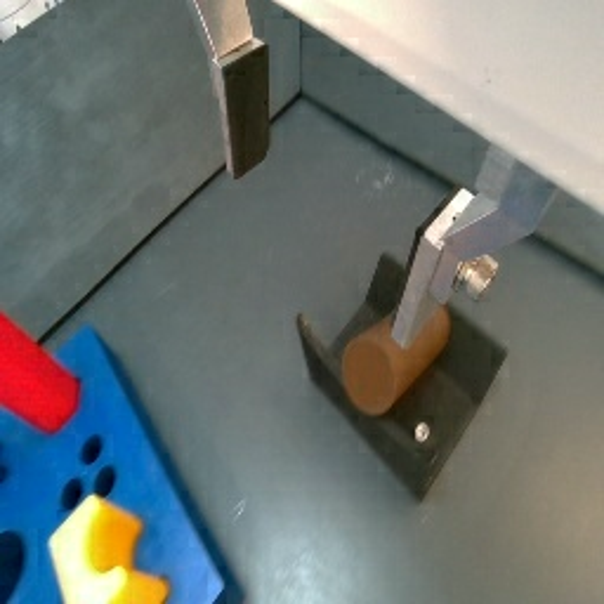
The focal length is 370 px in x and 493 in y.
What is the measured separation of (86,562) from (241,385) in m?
0.167

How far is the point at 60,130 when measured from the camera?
0.412 metres

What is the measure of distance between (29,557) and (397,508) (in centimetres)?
26.9

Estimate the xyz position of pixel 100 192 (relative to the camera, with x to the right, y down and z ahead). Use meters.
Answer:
(-0.228, -0.099, 0.430)

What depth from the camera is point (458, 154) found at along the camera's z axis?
392mm

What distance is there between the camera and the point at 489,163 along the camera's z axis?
0.089 meters

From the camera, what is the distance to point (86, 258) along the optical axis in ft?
1.399

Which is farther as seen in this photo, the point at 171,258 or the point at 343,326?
the point at 171,258

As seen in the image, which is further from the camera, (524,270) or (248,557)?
(524,270)

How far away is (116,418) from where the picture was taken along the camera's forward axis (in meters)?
0.299

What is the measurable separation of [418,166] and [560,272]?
169 mm

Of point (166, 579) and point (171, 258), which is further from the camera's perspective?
point (171, 258)

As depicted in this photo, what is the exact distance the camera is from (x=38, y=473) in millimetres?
290

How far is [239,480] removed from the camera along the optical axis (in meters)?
0.310

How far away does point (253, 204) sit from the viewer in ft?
1.491

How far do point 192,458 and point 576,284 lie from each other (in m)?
0.366

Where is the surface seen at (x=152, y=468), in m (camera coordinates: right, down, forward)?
(-0.107, 0.092, 0.274)

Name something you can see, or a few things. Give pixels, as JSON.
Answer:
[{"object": "fixture", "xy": [406, 390]}]
